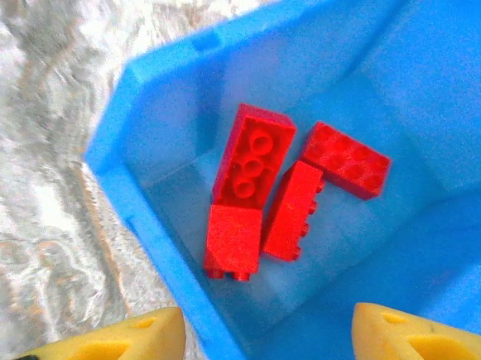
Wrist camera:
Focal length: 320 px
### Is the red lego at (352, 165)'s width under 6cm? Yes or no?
yes

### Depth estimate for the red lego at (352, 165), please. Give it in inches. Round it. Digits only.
9

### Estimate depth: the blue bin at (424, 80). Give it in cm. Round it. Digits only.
23

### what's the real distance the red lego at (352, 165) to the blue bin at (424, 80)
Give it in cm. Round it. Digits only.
8

